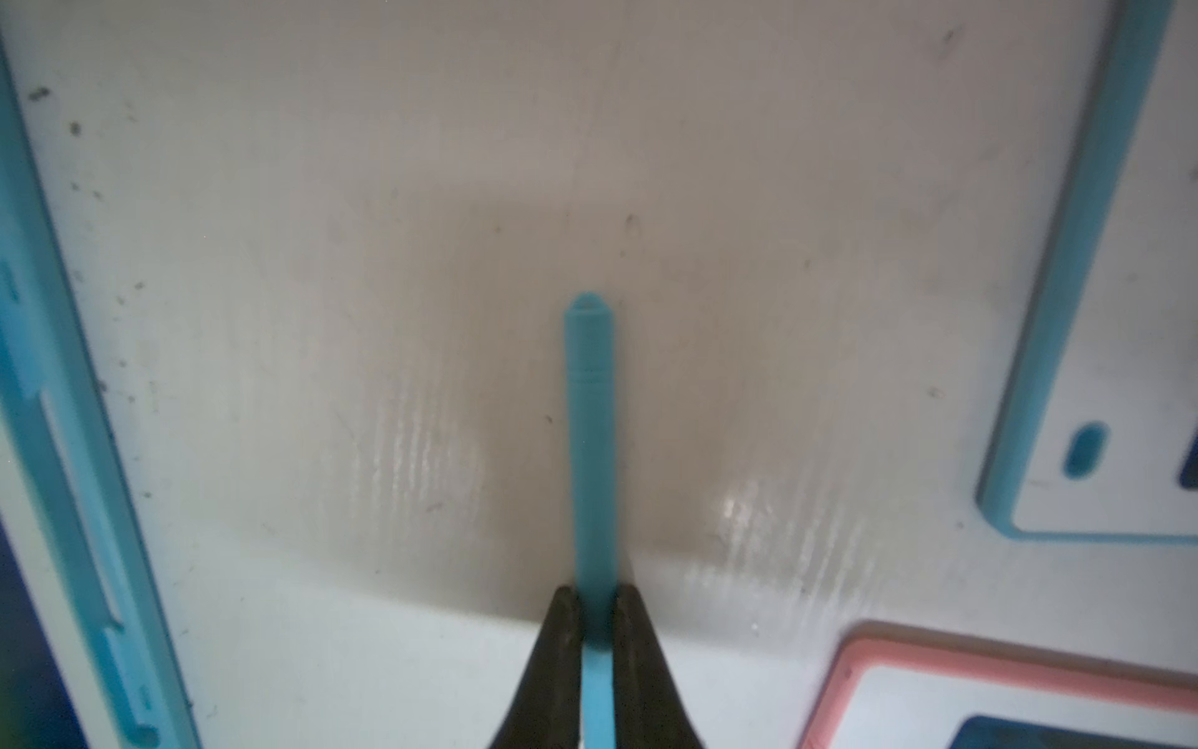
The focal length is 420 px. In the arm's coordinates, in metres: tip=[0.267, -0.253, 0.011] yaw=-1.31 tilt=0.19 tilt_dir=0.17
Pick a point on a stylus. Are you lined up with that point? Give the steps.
Stylus: at (591, 455)
Where the gripper would land: (596, 610)
Gap right in the picture ~ 0.000 m
Gap up in the picture ~ 0.037 m
Picture right, in the arm's axes = (cos(yaw), sin(yaw)) = (cos(-1.31), sin(-1.31)) = (0.258, -0.966)
Picture up, in the arm's axes = (-sin(yaw), cos(yaw)) = (0.966, 0.258)
Move = gap right * picture right + gap up * picture up = 0.000 * (0.258, -0.966) + 0.037 * (0.966, 0.258) = (0.036, 0.010) m
Goal = tip + move = (0.267, -0.253) + (0.036, 0.010) = (0.303, -0.243) m
Distance to move = sqrt(0.036**2 + 0.010**2) = 0.037 m
Lined up (within 0.02 m)? 0.037 >= 0.02, so no
